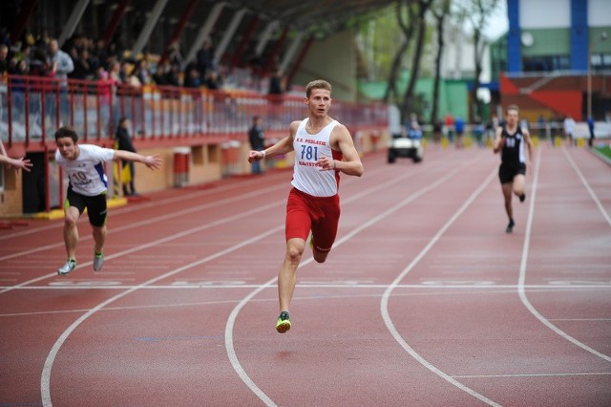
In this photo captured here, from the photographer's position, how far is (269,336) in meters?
10.5

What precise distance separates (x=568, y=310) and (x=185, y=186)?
75.7 ft

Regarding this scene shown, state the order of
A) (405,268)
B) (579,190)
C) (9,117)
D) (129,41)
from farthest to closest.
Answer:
(129,41)
(579,190)
(9,117)
(405,268)

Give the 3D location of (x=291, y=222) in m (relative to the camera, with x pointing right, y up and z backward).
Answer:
(-0.11, -0.15, -10.33)

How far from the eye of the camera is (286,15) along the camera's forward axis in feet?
182

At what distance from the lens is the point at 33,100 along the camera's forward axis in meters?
23.4

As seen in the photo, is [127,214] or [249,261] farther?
[127,214]

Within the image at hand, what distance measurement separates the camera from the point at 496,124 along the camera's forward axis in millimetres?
64500

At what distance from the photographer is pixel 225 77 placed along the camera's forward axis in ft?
150

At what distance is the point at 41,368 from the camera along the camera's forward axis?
360 inches

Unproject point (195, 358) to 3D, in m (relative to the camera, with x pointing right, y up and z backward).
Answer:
(-0.83, -1.17, -9.45)

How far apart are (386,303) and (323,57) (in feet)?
183

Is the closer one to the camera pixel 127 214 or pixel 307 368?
pixel 307 368

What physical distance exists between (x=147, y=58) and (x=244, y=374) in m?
29.5

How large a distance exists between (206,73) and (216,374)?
1255 inches

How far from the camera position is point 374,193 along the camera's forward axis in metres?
31.8

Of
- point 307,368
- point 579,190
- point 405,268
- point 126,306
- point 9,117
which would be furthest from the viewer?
point 579,190

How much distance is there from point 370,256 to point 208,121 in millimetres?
19759

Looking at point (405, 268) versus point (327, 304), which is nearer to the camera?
point (327, 304)

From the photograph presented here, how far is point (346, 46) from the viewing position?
6825 cm

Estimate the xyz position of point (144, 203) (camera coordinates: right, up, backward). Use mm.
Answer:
(-3635, 11, -28375)

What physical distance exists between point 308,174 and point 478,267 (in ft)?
18.9

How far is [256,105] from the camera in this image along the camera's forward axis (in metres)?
42.0
